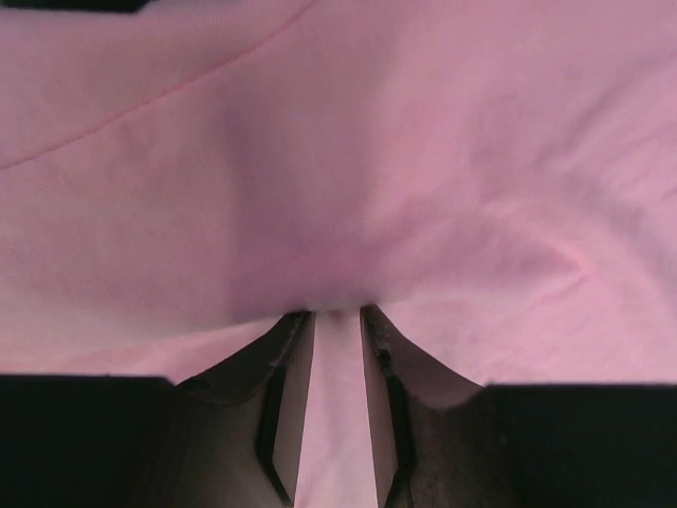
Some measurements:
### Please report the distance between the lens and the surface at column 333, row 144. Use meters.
0.123m

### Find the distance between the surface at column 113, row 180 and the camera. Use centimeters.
11.7cm

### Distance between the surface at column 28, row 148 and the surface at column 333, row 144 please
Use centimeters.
8.3cm

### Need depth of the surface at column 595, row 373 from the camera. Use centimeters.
20.4cm

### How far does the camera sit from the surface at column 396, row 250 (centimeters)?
14.5cm

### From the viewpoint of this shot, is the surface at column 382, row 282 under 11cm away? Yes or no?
no

